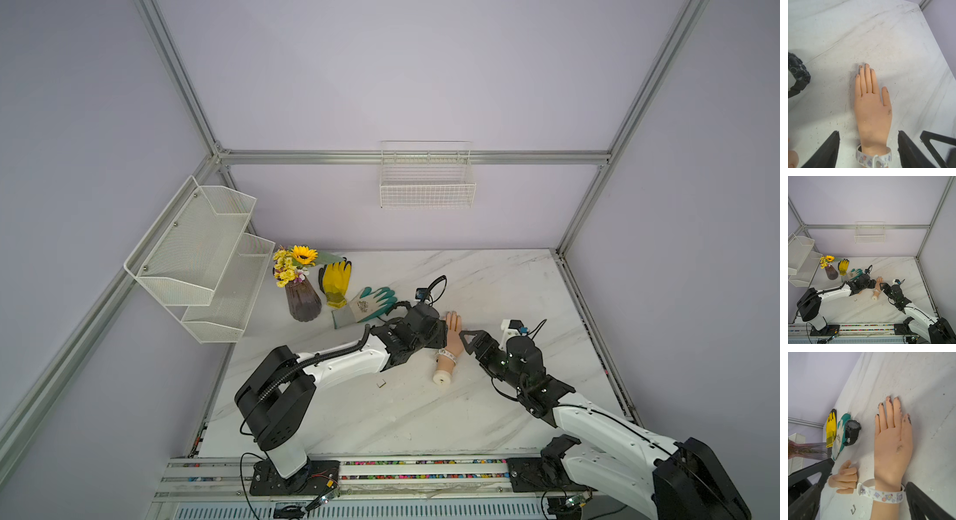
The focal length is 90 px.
### The black watch at [852, 429] — depth? Tell me briefly.
Roughly 29.8 cm from the viewpoint.

### Checking: how far is the point at [857, 468] from the black watch at [852, 429]? Answer in a sentence.
They're about 12.5 cm apart.

### Please give distance of the point at [814, 418] from the point at [861, 451]. Tell me briefly.
Straight line: 64.2 cm.

